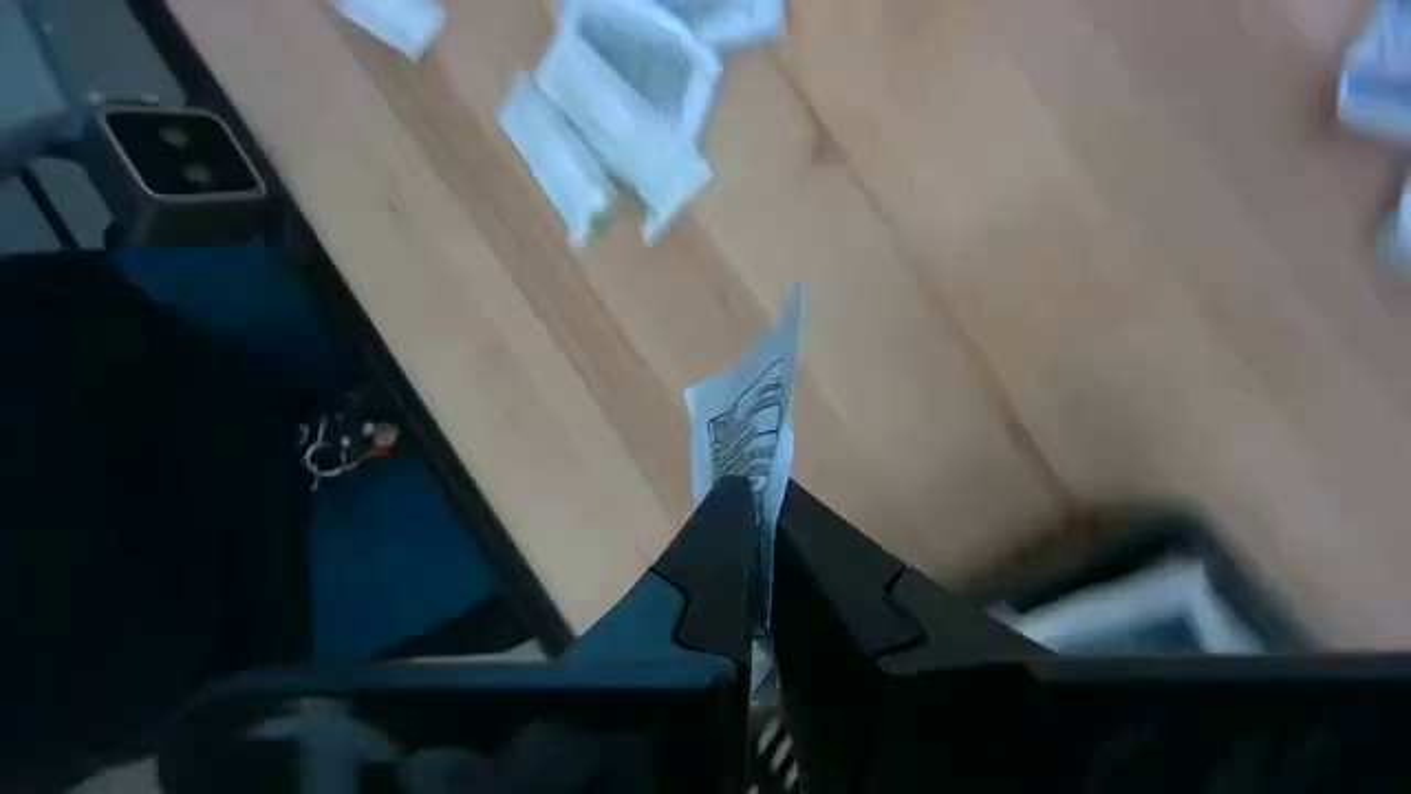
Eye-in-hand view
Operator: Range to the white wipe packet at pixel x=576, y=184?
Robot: The white wipe packet at pixel x=576, y=184 is at a depth of 0.226 m.
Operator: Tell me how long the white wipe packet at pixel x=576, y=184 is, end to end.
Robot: At its longest, the white wipe packet at pixel x=576, y=184 measures roughly 0.054 m.
